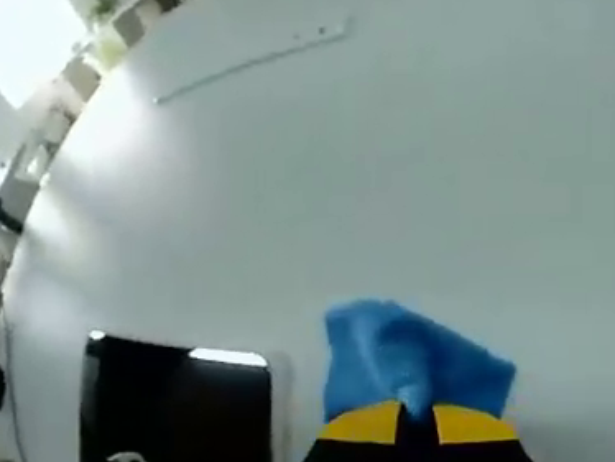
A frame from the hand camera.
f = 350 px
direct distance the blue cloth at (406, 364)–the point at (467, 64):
25.4 cm
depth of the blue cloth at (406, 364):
10.5 cm
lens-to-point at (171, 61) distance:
55.8 cm
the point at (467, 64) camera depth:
24.6 cm
